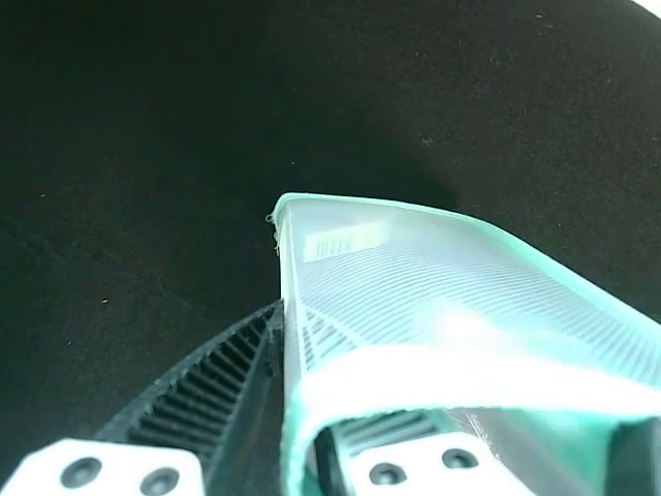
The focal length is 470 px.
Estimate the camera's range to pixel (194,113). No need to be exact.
Around 21cm.
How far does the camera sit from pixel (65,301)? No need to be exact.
I'd estimate 22cm.
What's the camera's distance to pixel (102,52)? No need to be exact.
Approximately 20cm.
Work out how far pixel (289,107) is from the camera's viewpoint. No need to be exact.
22cm, roughly.
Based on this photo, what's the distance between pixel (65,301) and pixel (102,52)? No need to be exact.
It's about 11cm.
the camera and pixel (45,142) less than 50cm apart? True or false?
true
